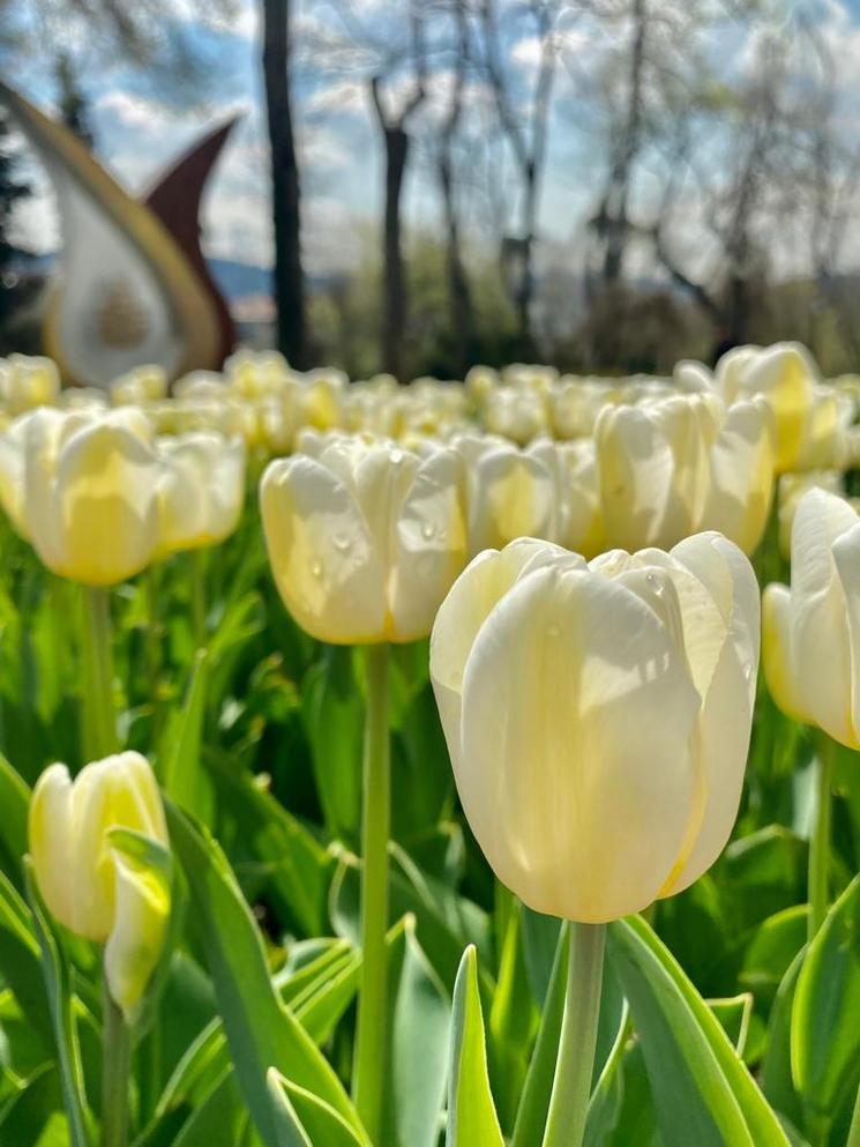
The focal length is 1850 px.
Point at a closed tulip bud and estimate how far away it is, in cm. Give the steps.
Location: (600, 717)
Edges: (583, 918), (614, 551)
Span in pixels = √((614 − 583)² + (918 − 551)²) = 368 px
Actual span ≈ 7.2 cm
Depth = focal length × actual span / span in pixels = 1850 × 7.2 / 368 = 36.2 cm
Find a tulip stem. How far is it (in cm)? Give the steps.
Location: (373, 899)
Edges: (369, 1138), (383, 642)
Span in pixels = √((383 − 369)² + (1138 − 642)²) = 496 px
Actual span ≈ 14.0 cm
Depth = focal length × actual span / span in pixels = 1850 × 14.0 / 496 = 52.2 cm
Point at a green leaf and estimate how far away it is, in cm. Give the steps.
Location: (61, 1015)
Edges: (29, 861), (84, 1145)
Span in pixels = √((84 − 29)² + (1145 − 861)²) = 289 px
Actual span ≈ 7.4 cm
Depth = focal length × actual span / span in pixels = 1850 × 7.4 / 289 = 47.4 cm
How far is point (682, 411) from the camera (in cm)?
59.5
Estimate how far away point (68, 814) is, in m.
0.49
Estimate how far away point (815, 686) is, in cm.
43.3
